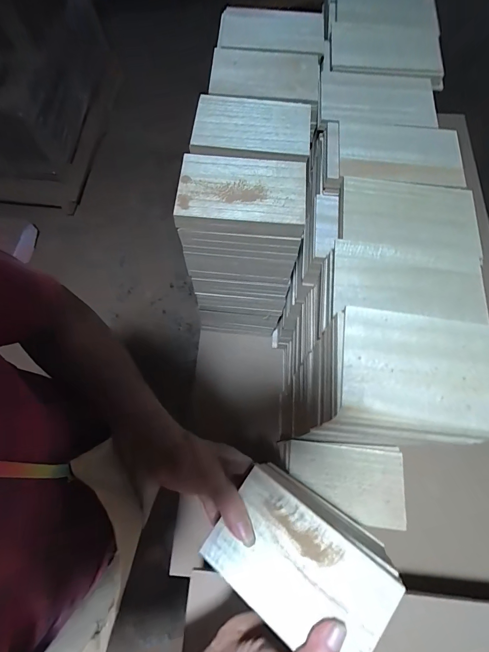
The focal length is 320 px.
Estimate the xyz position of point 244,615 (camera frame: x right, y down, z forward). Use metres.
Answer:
(0.000, 0.300, 0.335)

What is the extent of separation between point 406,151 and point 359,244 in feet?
0.599

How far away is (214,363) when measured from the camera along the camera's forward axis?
2.575ft

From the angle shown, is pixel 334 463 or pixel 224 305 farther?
pixel 224 305

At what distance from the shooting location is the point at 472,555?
1.990ft

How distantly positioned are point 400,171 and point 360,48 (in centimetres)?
25.2

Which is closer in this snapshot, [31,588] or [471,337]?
[31,588]

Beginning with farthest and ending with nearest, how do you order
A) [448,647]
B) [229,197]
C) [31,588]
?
1. [448,647]
2. [229,197]
3. [31,588]

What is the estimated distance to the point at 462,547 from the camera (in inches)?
24.19

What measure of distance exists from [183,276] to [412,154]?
131.4 cm

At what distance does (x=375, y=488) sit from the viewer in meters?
0.448

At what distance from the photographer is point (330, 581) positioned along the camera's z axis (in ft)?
0.931

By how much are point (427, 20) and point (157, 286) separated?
1.416 metres

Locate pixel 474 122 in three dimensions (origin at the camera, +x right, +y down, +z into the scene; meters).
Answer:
(0.763, -0.674, 1.071)

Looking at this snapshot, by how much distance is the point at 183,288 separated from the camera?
1.652m

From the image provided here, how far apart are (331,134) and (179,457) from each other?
1.488ft

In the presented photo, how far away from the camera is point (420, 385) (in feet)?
0.929

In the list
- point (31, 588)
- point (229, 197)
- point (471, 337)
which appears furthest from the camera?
point (229, 197)

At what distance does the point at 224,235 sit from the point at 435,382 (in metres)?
0.290

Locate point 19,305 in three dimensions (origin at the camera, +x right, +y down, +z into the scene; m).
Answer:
(-0.242, -0.022, 0.347)

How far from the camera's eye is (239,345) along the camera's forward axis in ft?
2.504

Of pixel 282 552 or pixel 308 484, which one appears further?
pixel 308 484

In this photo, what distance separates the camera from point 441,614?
453 mm
